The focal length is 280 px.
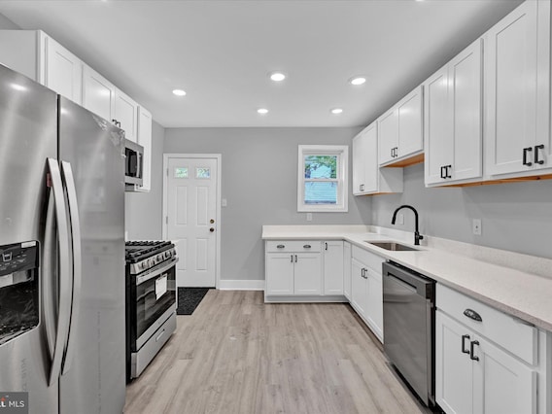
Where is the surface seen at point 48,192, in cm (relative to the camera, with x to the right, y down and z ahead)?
(-79, -5, 96)

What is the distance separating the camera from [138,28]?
194 cm

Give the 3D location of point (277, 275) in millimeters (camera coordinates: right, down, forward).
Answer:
(19, 909, 3684)

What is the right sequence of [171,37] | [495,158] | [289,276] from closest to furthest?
[495,158] → [171,37] → [289,276]

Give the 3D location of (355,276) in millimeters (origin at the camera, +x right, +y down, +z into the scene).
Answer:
(931, 819, 3283)

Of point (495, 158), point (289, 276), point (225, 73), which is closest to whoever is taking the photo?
point (495, 158)

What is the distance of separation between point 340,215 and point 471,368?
10.1 feet

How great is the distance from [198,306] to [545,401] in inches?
131

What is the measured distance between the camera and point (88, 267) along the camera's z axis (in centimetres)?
124

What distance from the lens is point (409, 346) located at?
192 cm

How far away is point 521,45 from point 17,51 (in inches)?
111

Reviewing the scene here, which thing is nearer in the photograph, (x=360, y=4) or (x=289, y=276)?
(x=360, y=4)

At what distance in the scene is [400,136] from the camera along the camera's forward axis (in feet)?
9.09

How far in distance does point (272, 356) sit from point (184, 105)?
2951 mm

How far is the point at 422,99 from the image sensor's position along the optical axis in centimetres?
240

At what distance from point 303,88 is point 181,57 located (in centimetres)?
125

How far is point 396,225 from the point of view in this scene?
3.54m

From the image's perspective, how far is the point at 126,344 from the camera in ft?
6.66

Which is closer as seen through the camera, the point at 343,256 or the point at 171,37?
the point at 171,37

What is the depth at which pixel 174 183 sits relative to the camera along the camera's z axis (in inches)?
177

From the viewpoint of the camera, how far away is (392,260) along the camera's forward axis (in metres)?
2.23

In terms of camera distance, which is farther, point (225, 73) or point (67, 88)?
point (225, 73)

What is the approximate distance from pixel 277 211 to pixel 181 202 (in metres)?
1.57
